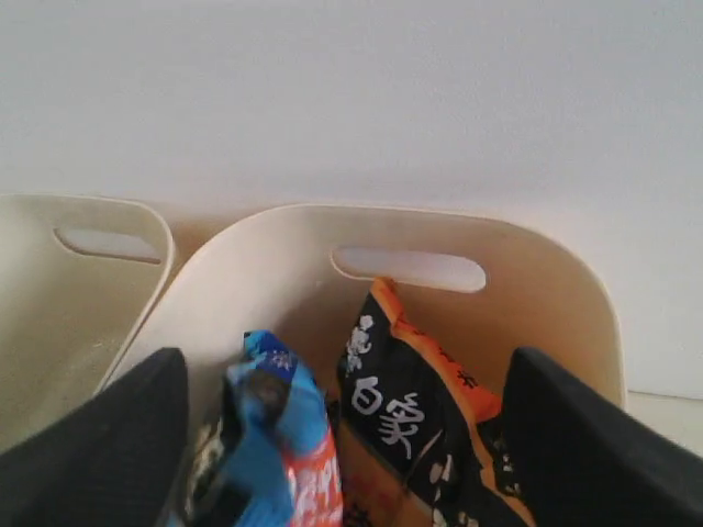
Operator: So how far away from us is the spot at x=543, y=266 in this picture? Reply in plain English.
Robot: The spot at x=543, y=266 lies at roughly 20.5cm from the camera.
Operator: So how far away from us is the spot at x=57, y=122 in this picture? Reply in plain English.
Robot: The spot at x=57, y=122 lies at roughly 25.4cm from the camera.
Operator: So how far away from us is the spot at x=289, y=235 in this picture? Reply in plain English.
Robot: The spot at x=289, y=235 lies at roughly 25.5cm from the camera.
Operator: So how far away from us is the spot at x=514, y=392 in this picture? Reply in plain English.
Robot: The spot at x=514, y=392 lies at roughly 10.1cm from the camera.
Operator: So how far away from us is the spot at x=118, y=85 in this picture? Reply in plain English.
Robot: The spot at x=118, y=85 lies at roughly 22.2cm from the camera.
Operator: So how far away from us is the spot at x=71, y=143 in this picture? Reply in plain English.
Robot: The spot at x=71, y=143 lies at roughly 26.4cm from the camera.
